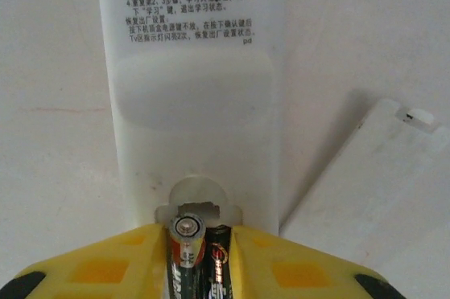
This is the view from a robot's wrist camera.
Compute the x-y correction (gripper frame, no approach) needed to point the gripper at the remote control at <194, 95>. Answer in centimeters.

Left: 0.1 centimeters / up: 4.3 centimeters

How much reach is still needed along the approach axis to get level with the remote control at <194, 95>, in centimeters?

0.8 centimeters

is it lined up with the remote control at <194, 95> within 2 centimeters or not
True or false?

False

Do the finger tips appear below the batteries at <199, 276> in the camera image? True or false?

False

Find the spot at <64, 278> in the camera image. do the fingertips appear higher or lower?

Higher

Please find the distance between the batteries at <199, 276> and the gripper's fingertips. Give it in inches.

0.4 inches

